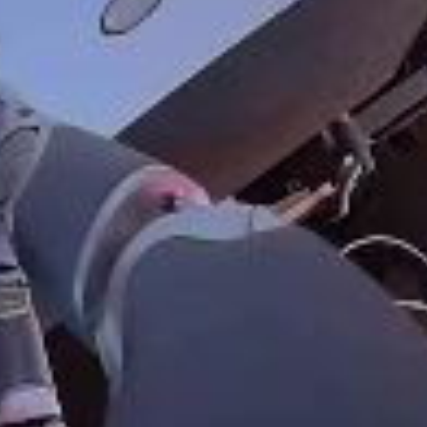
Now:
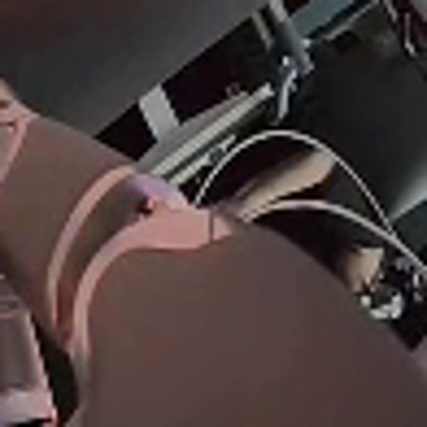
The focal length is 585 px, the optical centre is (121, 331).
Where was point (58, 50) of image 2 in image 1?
[184, 157]
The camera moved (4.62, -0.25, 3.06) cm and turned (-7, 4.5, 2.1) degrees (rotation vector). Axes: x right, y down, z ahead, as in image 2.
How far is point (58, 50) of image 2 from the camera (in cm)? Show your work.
Same point in image 1: (184, 157)
Lens distortion: too large to triangulate
Depth ~ 34.1 cm
